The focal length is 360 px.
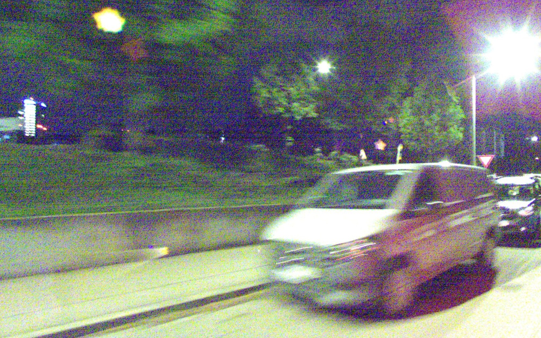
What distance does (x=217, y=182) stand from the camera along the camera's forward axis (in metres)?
9.52

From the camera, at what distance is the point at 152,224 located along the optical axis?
22.6 ft

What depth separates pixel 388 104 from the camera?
17.5 meters

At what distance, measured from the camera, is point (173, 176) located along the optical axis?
8445 millimetres

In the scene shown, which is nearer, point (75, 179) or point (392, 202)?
point (392, 202)

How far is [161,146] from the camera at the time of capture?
9298mm

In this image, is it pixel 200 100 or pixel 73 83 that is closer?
pixel 73 83

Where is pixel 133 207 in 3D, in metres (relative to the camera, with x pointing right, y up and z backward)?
(-2.65, -0.72, -6.82)

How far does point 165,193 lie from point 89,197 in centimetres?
153

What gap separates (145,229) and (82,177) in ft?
6.63

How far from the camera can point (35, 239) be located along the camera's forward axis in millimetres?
5666

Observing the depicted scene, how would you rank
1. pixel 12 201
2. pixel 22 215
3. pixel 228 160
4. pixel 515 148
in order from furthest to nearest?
pixel 515 148 → pixel 228 160 → pixel 12 201 → pixel 22 215

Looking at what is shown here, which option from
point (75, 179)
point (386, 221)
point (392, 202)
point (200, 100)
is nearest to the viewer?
point (386, 221)

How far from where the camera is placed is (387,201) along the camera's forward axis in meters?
4.64

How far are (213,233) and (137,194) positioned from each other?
1.81 metres

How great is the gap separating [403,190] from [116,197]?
5.50m

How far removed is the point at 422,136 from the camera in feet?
75.6

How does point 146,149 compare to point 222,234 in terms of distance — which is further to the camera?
point 146,149

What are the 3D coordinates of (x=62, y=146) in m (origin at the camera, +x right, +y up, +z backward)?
(-5.33, 0.54, -9.13)

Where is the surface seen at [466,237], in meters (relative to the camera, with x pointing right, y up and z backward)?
(3.11, -1.05, -5.61)

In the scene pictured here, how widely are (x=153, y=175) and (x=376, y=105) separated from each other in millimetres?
12627

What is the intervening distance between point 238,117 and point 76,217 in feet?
173

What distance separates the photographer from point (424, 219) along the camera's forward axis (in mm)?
4661
